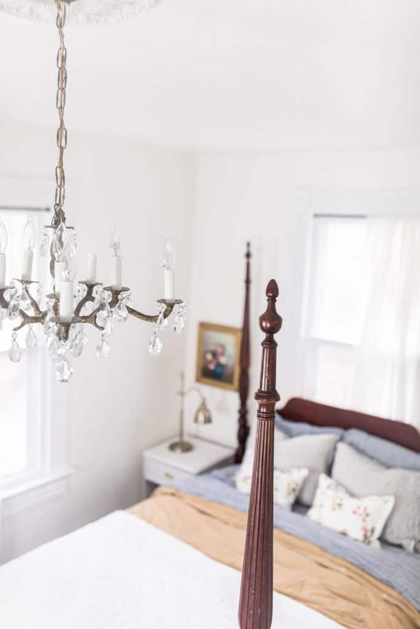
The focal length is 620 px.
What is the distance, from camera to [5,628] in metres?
2.30

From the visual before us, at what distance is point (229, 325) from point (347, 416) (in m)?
1.03

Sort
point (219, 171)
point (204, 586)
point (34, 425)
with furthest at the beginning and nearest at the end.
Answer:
point (219, 171), point (34, 425), point (204, 586)

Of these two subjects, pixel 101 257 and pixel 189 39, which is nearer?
pixel 189 39

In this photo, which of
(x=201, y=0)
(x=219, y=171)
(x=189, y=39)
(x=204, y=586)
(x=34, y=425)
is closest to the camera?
(x=201, y=0)

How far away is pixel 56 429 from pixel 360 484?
171 cm

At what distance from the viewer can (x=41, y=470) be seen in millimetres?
3555

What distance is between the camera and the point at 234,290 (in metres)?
4.20

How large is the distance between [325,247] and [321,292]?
278mm

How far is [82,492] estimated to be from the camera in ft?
12.5

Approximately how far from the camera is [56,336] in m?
1.45

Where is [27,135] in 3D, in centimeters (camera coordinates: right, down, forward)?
(-93, -92, 318)

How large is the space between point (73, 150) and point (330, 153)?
1.50 meters

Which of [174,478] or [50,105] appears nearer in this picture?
[50,105]

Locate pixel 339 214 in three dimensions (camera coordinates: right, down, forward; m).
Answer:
(0.77, -0.59, 3.67)

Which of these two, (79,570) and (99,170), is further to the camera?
(99,170)

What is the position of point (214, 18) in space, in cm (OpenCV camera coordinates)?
(1, -83, 174)

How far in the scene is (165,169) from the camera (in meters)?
4.04

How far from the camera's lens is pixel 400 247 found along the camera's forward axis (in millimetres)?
3453

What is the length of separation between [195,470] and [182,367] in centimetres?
85

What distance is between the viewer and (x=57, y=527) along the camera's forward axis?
364 centimetres

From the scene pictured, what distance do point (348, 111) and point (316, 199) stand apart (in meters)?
1.07

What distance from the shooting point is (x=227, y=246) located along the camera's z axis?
4.19 m
